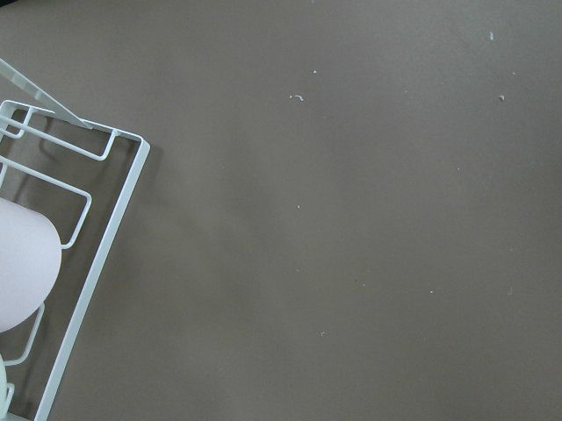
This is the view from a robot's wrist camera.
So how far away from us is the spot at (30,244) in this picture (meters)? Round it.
0.22 m
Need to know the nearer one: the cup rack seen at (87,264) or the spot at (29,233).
the spot at (29,233)
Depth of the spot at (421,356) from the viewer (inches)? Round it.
11 in
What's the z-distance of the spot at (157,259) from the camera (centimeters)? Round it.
31 cm
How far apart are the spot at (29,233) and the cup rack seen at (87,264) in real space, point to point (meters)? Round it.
0.10 m
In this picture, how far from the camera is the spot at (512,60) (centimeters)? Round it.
33 cm
